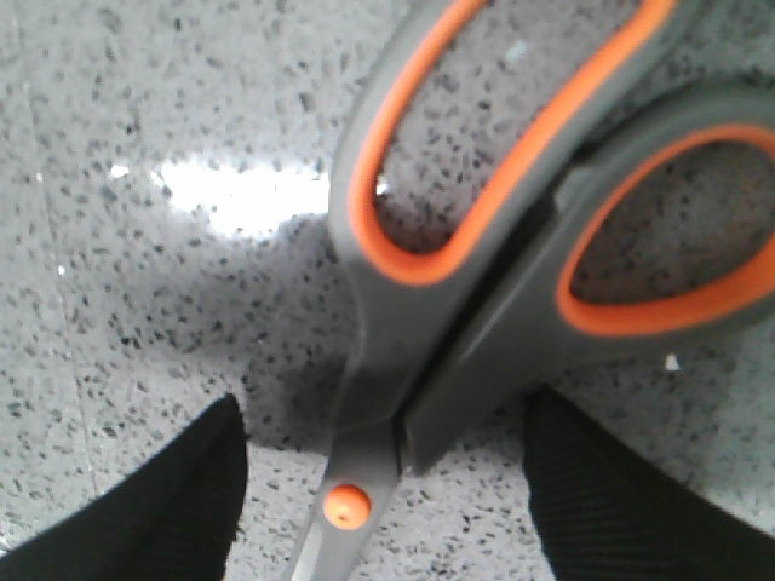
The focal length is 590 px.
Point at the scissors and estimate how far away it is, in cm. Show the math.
Position in the image: (466, 321)
Opposite edges: (347, 273), (748, 321)
Size in pixels = sqrt((748 - 347)**2 + (321 - 273)**2) = 404 px
Physical size ~ 6.8 cm
Depth = focal length * physical size / size in pixels = 590 * 6.8 / 404 = 9.9 cm
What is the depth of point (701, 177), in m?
0.100
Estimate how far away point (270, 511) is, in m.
0.135
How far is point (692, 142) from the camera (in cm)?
9.1
